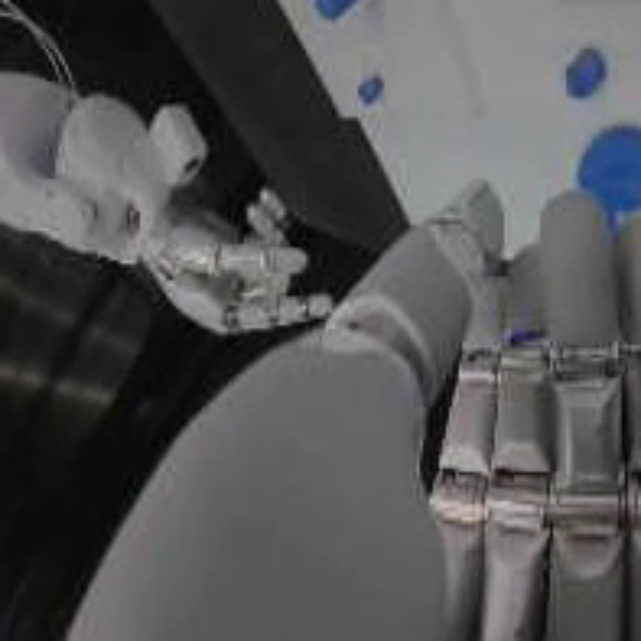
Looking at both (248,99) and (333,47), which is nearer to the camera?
(333,47)

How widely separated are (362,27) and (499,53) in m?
0.09

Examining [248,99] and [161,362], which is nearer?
[248,99]

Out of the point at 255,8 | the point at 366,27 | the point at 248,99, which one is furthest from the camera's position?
the point at 248,99

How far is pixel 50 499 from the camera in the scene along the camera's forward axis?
1.22 metres

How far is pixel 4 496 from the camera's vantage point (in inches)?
45.11

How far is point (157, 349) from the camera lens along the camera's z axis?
128.9 cm

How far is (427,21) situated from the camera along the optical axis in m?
0.21

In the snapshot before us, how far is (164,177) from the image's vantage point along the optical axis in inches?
13.70

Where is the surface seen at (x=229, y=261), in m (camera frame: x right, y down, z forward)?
(-0.065, -0.034, 0.314)

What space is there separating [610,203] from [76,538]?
1.57 meters

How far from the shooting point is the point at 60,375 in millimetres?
1169

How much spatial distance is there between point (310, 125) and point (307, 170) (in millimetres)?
111

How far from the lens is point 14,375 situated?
1.10 m

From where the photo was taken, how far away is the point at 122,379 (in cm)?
126.0

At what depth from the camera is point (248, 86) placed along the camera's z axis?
55.2 cm

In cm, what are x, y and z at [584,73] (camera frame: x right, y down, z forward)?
(10.3, -8.6, 15.1)

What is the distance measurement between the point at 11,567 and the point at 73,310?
737mm

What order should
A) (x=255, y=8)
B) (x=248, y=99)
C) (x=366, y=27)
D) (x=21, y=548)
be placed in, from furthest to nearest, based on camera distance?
(x=21, y=548), (x=248, y=99), (x=255, y=8), (x=366, y=27)

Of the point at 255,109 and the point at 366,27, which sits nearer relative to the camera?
the point at 366,27

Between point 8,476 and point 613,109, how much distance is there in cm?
153.0

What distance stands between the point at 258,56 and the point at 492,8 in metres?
0.34

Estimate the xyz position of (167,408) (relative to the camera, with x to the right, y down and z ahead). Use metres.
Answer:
(-0.479, 0.206, 1.324)
